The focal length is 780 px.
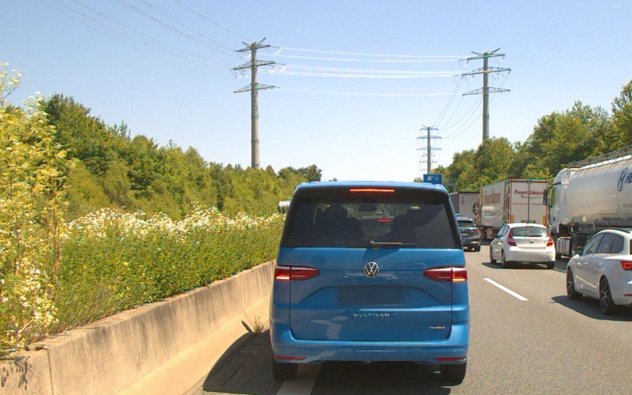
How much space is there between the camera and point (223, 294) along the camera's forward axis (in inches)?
365

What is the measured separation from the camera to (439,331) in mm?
6869

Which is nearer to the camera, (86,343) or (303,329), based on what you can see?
(86,343)

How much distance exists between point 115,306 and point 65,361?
3.96 ft

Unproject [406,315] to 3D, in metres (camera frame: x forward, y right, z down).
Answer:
(6.86, 0.80, 0.99)

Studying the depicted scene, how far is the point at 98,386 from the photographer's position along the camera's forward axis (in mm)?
5134

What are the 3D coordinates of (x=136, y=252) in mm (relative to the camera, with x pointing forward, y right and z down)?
(7115, -1591, 465)

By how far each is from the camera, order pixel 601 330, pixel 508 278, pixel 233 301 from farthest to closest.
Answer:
1. pixel 508 278
2. pixel 601 330
3. pixel 233 301

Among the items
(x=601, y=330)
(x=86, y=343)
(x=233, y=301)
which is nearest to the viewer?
(x=86, y=343)

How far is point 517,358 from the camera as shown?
8.80 m

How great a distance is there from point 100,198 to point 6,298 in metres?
73.5

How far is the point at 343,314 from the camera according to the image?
6.89 metres

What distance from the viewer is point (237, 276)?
1035 centimetres

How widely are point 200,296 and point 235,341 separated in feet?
3.98

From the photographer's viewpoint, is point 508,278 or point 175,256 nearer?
point 175,256

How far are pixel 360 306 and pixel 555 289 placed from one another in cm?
1218

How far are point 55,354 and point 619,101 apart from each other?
73693mm

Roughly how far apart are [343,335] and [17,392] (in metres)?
3.35

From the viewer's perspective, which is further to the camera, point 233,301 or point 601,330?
point 601,330

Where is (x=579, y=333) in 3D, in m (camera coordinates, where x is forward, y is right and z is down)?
(10.78, 3.71, 1.83)

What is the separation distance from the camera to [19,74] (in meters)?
5.35

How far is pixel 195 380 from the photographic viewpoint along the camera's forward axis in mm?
7074

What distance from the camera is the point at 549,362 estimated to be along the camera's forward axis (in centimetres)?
861
